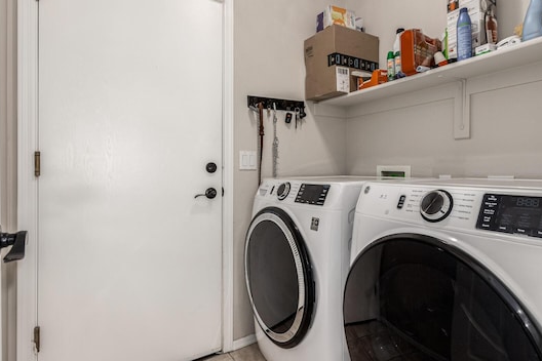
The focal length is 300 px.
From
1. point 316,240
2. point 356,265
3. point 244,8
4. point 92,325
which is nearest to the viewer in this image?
point 356,265

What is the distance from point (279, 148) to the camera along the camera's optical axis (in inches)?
78.6

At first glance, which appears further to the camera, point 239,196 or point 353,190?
point 239,196

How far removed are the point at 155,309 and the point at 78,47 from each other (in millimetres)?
1352

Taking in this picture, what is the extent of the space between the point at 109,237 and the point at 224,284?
2.24ft

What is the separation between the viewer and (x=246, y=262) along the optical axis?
1688 mm

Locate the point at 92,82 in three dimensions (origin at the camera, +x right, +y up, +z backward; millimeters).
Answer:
(-845, 470, -1483)

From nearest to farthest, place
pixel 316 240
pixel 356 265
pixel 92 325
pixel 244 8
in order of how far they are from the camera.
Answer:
pixel 356 265 → pixel 316 240 → pixel 92 325 → pixel 244 8

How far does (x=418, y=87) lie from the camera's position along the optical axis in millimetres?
1676

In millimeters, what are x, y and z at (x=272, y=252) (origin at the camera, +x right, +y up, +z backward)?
(12, -348, -1473)

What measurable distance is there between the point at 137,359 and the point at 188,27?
5.87 ft

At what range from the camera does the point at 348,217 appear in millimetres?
1182

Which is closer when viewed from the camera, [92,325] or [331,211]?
[331,211]

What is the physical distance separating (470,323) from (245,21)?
6.14ft

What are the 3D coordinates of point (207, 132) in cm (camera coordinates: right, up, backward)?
(-36, 28, -176)

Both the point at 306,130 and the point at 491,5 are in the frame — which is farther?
the point at 306,130

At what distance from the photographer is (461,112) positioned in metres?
1.52

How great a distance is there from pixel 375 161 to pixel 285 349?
1.29 metres

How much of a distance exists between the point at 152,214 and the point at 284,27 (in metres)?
1.45

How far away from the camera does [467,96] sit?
4.89ft

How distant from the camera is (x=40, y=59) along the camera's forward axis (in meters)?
1.39

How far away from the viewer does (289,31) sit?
6.60ft

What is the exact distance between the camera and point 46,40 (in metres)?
1.39
